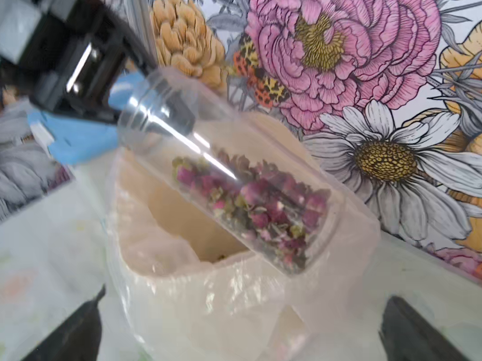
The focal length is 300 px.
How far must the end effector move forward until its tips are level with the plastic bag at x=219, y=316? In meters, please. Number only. 0.079
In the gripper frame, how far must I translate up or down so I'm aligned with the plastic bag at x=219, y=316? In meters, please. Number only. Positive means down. +0.114
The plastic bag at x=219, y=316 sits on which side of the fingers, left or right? left
